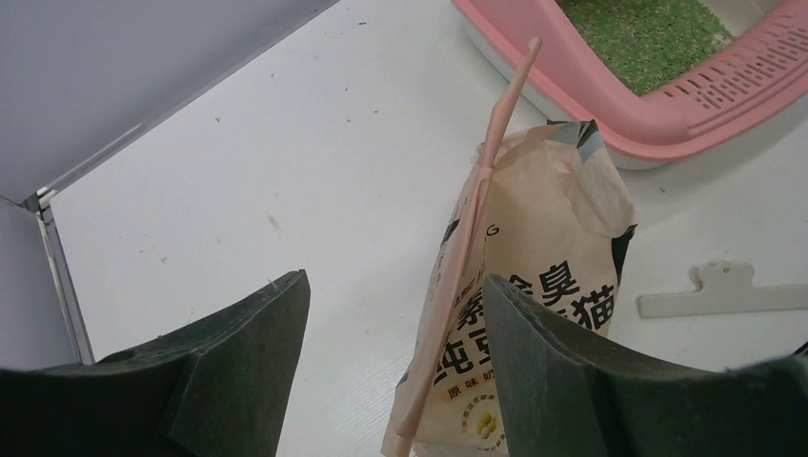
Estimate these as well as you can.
[request] To slide the bag near (539, 230) away from the centre of the photo, which side of it should I push, right or left?
[reply] left
[request] Which side of centre would the litter box near (663, 126) appear on in a copy of this photo wrongly mirrored left-to-right twice, right or left?
[reply] right
